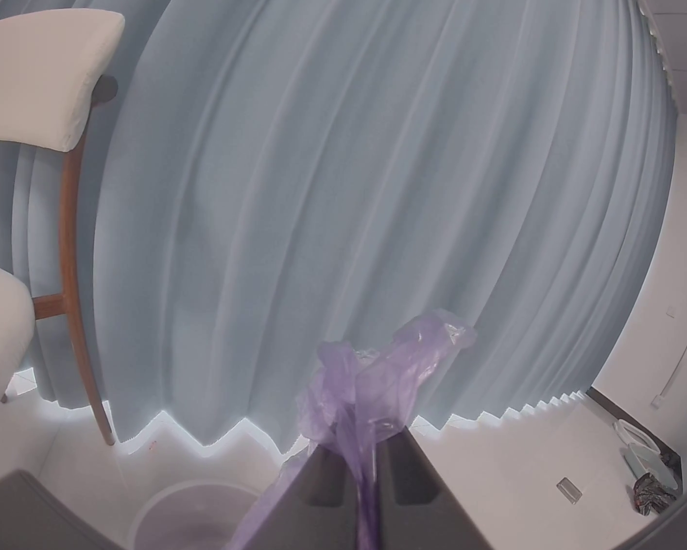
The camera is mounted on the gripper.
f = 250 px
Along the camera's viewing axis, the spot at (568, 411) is 116 cm out.
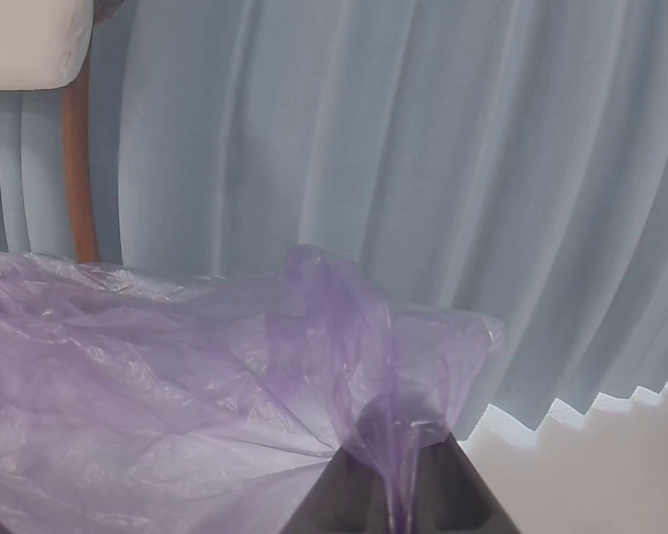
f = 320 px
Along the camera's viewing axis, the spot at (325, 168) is 37 cm out.
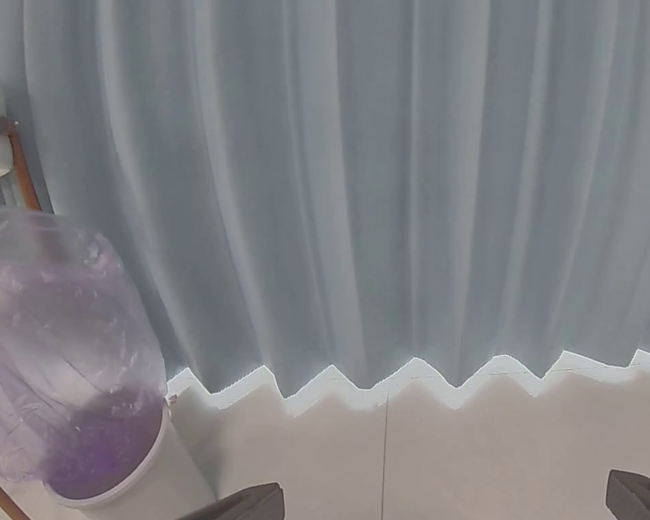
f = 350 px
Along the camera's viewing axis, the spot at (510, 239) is 61 cm out.
